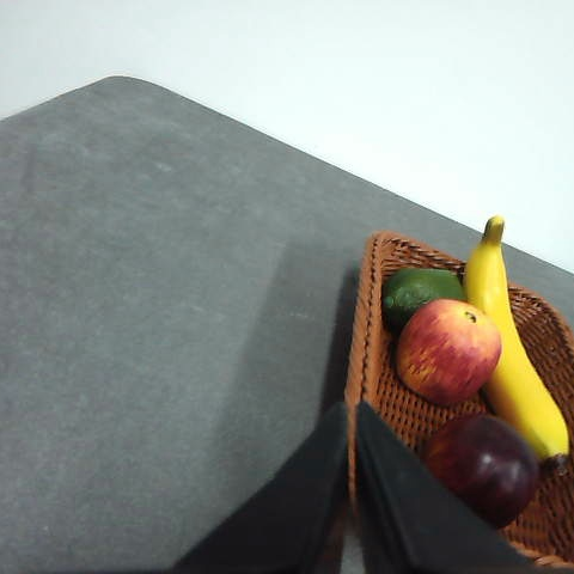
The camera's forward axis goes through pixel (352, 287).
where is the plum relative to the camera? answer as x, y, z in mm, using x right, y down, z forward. (70, 96, 289)
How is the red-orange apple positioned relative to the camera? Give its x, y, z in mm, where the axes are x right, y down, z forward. (64, 41, 361)
